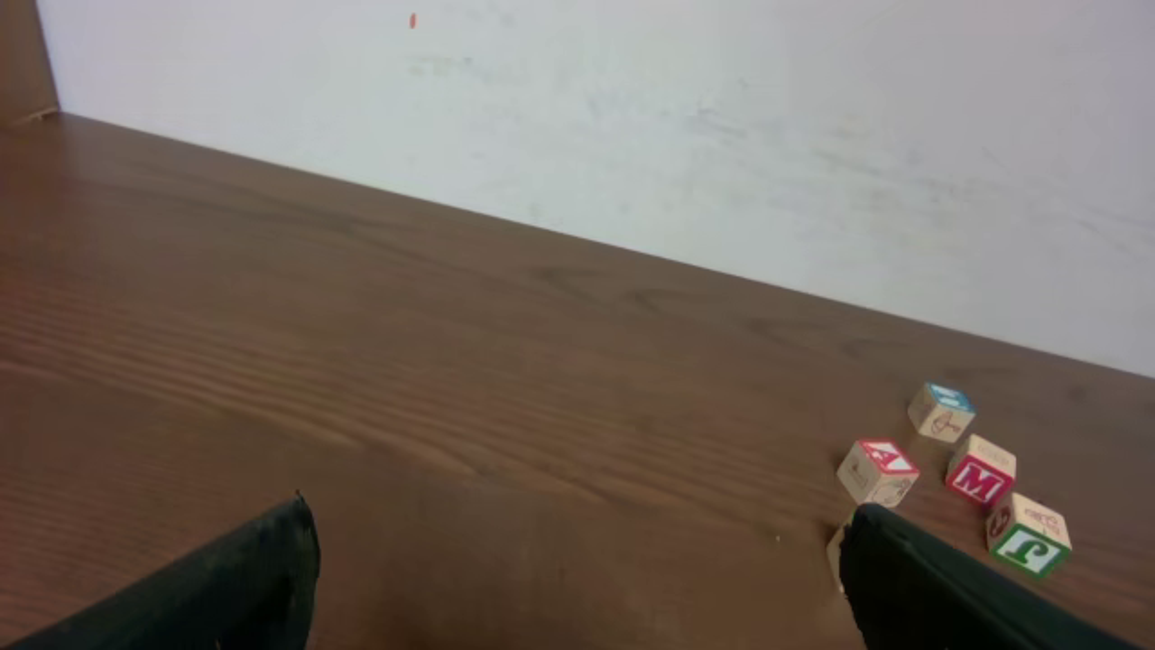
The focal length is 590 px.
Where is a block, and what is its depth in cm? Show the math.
Pixel: (1029, 538)
Endpoints: (1014, 564), (1043, 506)
Size in pixels = sqrt((1043 - 1014)**2 + (564 - 506)**2) = 65 px
Actual size ~ 3.9 cm
Distance = focal length * actual size / size in pixels = 590 * 3.9 / 65 = 35.4 cm
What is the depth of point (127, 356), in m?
0.327
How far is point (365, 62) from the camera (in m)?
0.539
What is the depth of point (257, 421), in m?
0.310
